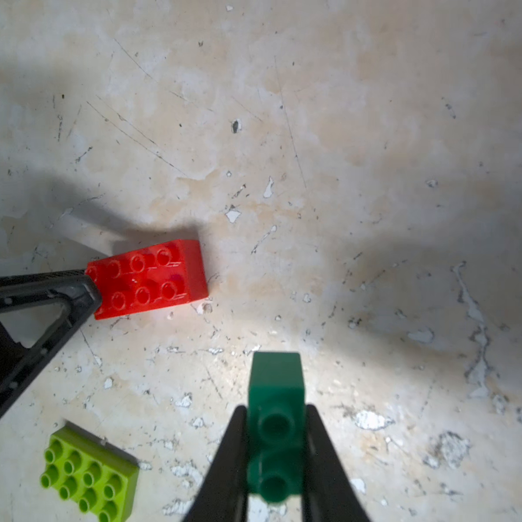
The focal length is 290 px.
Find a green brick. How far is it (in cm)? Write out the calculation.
Pixel: (90, 475)
Edges: (44, 451), (132, 502)
Apparent size = √((132 − 44)² + (502 − 451)²) = 102 px
Actual size ≈ 6.6 cm
Distance = focal length × actual size ÷ apparent size = 290 × 6.6 ÷ 102 = 18.8 cm
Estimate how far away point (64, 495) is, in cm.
18.3
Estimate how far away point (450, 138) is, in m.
0.132
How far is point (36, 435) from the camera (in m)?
0.206
